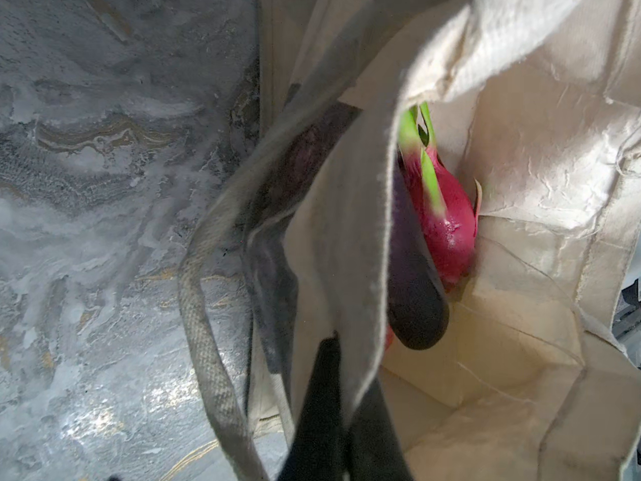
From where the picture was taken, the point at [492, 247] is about 28.0 cm away.
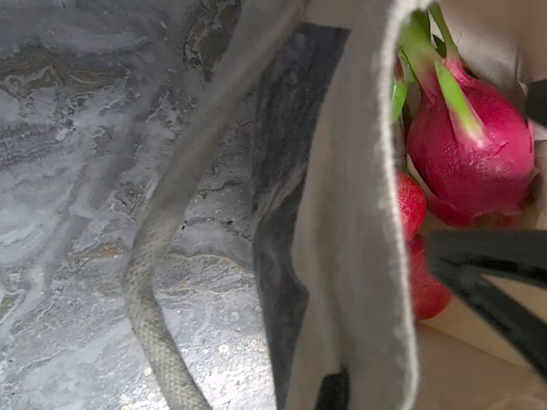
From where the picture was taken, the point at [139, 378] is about 27.9 cm away.
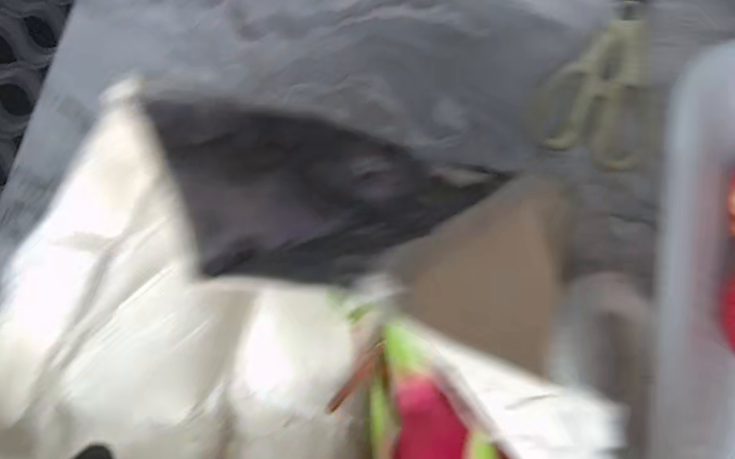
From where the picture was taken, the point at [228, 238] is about 23.9 cm away.
